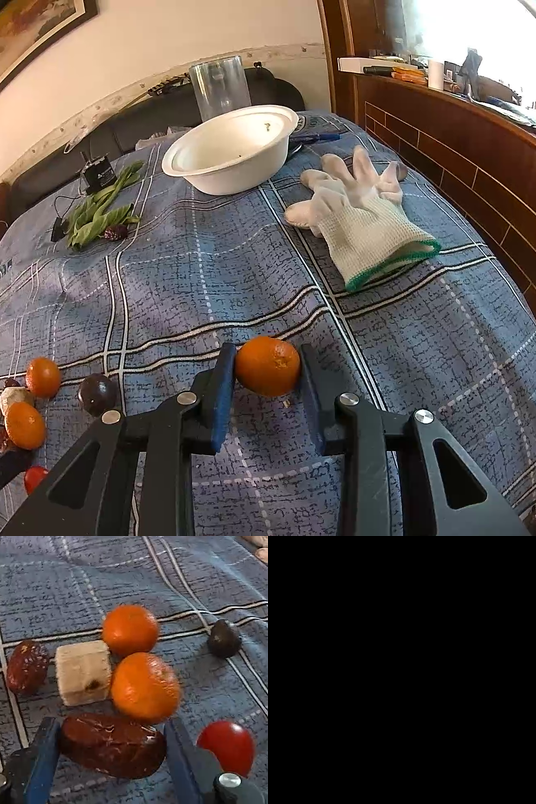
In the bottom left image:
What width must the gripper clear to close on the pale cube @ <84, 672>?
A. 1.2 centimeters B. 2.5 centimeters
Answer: B
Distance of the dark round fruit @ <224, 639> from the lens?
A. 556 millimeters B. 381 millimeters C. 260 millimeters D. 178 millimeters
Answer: D
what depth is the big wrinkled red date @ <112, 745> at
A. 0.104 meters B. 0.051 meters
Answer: A
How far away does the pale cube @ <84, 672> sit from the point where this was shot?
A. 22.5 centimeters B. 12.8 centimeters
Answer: B
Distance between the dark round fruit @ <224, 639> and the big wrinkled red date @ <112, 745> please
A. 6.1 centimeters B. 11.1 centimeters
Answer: B
